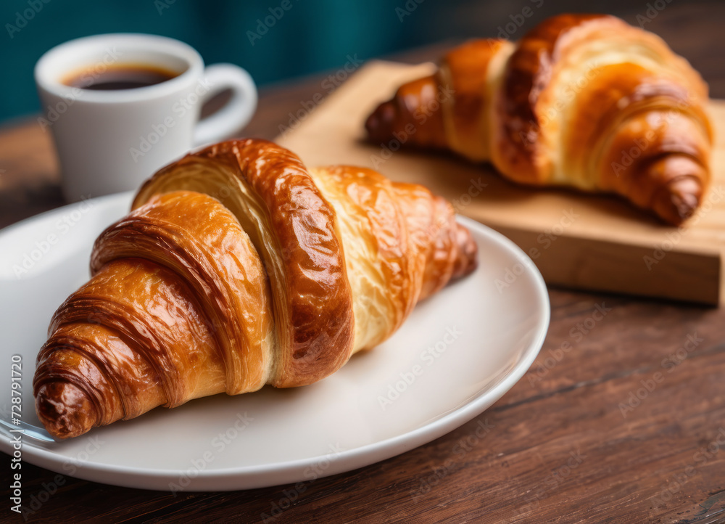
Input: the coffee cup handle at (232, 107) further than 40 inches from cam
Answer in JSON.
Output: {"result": false}
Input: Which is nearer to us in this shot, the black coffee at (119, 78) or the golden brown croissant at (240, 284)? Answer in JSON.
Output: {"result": "golden brown croissant"}
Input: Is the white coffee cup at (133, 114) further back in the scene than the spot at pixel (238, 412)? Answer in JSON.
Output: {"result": true}
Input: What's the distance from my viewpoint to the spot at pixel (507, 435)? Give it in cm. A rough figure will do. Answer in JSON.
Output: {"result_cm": 37}
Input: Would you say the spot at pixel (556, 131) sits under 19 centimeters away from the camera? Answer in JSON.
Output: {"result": false}
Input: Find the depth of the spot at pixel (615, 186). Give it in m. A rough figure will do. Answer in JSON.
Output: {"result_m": 0.45}
